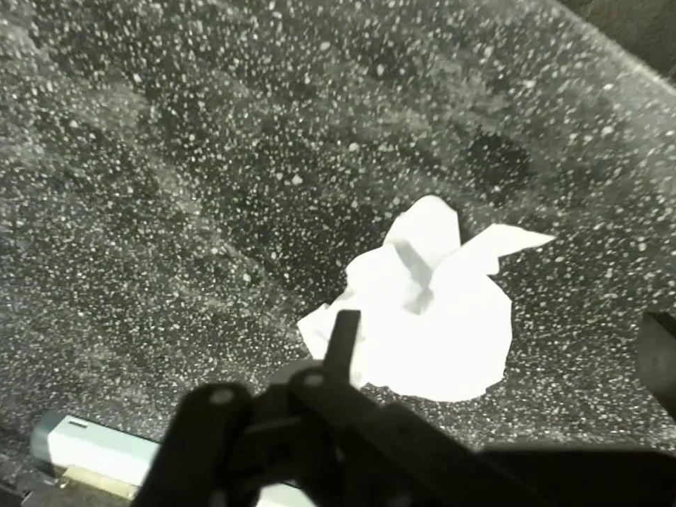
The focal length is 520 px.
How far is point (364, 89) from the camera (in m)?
0.244
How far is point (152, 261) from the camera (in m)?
0.320
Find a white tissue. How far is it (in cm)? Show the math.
Location: (438, 327)
Edge pixels: (346, 271), (512, 333)
Span in the image = sqrt((512 - 346)**2 + (333 - 271)**2) = 177 px
Actual span ~ 10.1 cm
Distance from the camera = focal length * actual span / span in the image = 520 * 10.1 / 177 = 29.7 cm
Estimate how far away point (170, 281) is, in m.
0.325
